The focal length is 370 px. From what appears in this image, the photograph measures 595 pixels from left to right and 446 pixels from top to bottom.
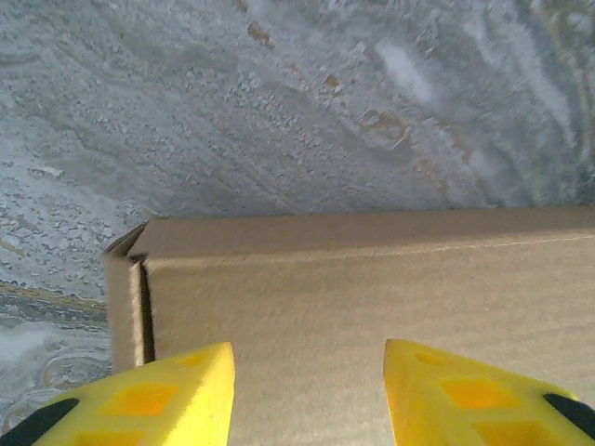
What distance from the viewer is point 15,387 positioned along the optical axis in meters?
0.140

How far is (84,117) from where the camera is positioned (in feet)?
0.430

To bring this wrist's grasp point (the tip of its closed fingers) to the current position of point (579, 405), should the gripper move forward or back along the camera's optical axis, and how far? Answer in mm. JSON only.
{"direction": "back", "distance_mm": 34}

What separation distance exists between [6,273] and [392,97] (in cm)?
16.7

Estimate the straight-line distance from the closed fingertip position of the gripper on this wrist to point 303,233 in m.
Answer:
0.054

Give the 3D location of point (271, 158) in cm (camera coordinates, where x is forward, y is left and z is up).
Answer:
(14.9, 1.3, 2.7)

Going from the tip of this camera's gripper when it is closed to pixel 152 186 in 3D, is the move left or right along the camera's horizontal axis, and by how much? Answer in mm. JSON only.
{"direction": "left", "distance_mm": 59}

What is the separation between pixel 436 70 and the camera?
0.526 feet

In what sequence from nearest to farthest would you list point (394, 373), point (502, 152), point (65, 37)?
point (394, 373)
point (65, 37)
point (502, 152)

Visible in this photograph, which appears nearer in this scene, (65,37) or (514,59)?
(65,37)

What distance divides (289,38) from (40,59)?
89mm

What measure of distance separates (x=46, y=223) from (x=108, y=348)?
0.055 metres

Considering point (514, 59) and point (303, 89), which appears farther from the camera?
point (514, 59)

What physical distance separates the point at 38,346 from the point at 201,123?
0.351 ft

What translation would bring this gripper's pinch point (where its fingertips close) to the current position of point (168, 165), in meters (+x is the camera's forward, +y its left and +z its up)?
(0.048, 0.053, 0.057)

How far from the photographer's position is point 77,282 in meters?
0.139

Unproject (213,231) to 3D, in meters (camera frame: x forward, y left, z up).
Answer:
(0.135, 0.033, -0.003)

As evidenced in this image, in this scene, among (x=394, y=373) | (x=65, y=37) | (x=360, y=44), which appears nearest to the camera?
(x=394, y=373)

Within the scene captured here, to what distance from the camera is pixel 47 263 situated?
0.446 ft

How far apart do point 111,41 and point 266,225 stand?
0.087m

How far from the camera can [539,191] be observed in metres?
0.184

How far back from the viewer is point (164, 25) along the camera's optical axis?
13.2cm

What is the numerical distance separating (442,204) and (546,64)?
84mm

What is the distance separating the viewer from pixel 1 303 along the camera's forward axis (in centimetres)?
13.4

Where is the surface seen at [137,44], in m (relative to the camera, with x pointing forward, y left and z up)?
(0.131, 0.060, 0.065)

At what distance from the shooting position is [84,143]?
132mm

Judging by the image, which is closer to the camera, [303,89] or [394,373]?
[394,373]
